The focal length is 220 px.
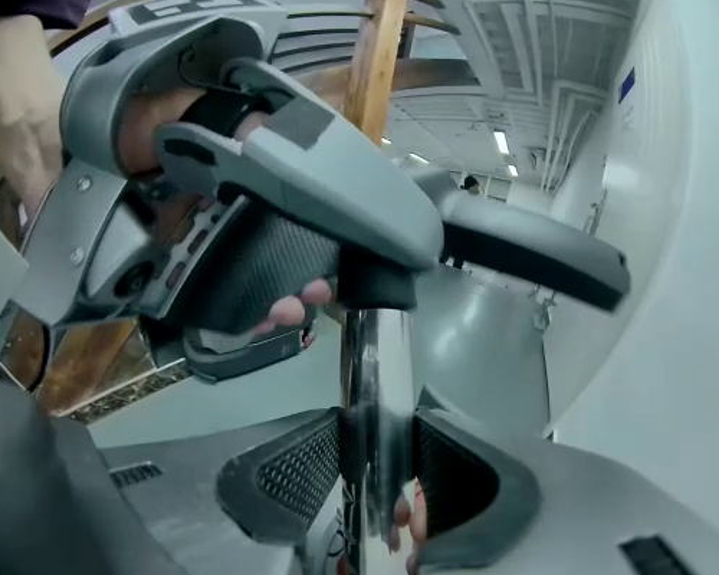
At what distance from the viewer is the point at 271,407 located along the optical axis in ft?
2.635

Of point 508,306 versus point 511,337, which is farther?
point 508,306

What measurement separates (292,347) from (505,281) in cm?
359.4

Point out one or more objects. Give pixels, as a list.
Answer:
- chrome wand (365, 401)

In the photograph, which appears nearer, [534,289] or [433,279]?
[433,279]

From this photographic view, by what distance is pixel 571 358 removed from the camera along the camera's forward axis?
0.700 m

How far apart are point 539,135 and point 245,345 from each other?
518.8 centimetres

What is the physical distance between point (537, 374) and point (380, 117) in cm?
165.7

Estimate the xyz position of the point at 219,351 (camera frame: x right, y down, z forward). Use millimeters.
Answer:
(-600, 264, 826)

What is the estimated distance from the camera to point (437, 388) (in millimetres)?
913

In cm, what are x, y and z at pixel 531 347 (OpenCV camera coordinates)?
(122.6, 42.3, 124.1)

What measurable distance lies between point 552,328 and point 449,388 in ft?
3.280

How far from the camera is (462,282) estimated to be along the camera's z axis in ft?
8.364

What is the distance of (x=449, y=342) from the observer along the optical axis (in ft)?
4.199

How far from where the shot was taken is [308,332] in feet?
3.901

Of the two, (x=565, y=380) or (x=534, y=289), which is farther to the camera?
(x=534, y=289)

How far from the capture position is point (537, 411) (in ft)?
2.399

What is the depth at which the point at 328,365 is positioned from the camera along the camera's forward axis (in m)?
1.084
